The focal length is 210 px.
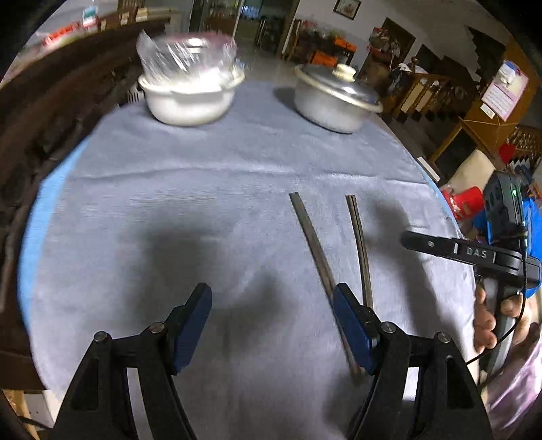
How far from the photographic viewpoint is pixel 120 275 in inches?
6.49

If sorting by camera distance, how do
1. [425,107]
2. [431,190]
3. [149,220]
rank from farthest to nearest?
[425,107]
[431,190]
[149,220]

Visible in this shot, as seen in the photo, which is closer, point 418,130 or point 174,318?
point 174,318

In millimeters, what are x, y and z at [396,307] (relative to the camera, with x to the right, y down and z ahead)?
(166, 98, 224)

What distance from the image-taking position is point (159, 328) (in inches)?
2.70

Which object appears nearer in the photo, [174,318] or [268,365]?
[174,318]

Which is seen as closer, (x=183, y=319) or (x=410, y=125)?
(x=183, y=319)

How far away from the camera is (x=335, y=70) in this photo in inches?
13.23

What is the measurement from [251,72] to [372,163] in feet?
8.672

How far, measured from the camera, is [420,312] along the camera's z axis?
228mm

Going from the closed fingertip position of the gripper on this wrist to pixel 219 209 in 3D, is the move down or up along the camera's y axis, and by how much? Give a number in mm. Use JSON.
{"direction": "up", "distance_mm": 61}

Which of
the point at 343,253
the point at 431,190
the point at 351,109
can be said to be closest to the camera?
the point at 343,253

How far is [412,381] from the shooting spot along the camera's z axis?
0.170m

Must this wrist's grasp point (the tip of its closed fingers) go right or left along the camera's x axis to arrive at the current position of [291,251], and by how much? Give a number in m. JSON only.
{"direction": "right", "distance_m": 0.024}

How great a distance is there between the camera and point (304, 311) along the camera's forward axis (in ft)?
0.646

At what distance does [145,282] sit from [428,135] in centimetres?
324.4

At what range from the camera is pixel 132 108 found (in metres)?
0.304

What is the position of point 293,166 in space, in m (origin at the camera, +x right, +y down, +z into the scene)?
(0.036, -0.100, 0.304)

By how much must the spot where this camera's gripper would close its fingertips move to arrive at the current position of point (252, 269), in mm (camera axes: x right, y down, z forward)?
(-18, 3, 76)

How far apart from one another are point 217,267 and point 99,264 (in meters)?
0.132

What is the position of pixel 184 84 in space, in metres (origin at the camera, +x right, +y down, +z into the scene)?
(-0.125, -0.217, 0.229)

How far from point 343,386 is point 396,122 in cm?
321.8

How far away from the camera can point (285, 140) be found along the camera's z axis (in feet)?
1.107

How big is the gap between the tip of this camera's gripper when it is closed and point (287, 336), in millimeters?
83

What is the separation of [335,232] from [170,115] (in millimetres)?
316

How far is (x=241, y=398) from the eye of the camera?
0.457 ft

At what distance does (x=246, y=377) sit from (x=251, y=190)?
212 millimetres
